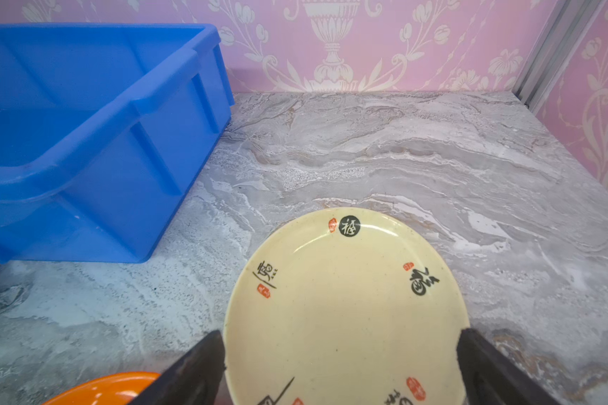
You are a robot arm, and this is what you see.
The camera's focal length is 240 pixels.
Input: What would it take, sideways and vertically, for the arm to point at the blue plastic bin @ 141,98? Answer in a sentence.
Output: Along its own axes, the gripper should go toward the blue plastic bin by 0.133 m to the left and 0.078 m up.
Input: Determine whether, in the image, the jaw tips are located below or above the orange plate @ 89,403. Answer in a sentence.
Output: The jaw tips appear above the orange plate @ 89,403 in the image.
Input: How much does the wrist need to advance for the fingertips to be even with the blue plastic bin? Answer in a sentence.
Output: Depth-wise, along the approach, the blue plastic bin lies in front of the fingers by 0.109 m.
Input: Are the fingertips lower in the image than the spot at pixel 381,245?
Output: Yes.
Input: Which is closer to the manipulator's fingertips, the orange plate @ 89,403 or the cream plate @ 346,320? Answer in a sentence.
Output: Of the cream plate @ 346,320 and the orange plate @ 89,403, the fingertips are closer to the cream plate.
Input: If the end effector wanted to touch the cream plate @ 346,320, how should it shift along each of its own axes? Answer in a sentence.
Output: You'd move 0.005 m to the right, 0.050 m down and 0.052 m forward.
